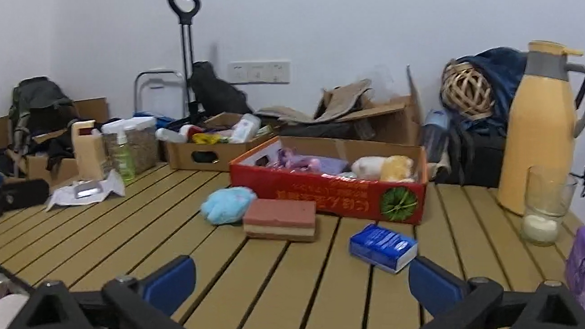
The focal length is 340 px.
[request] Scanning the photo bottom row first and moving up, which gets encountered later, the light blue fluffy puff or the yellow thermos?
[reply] the yellow thermos
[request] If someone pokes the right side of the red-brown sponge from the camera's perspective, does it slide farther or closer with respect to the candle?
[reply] farther
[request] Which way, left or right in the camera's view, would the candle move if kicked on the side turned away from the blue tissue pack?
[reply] left
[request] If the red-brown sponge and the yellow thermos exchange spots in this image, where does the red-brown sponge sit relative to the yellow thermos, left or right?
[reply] right
